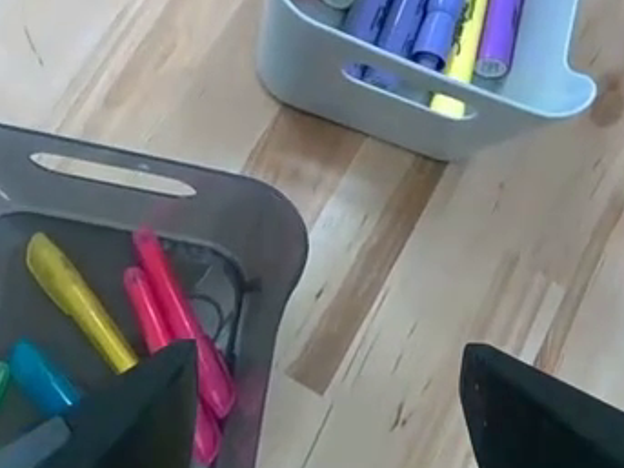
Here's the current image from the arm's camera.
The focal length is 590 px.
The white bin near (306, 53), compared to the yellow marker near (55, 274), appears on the right side in the image.
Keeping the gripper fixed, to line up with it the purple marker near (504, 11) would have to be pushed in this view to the left.
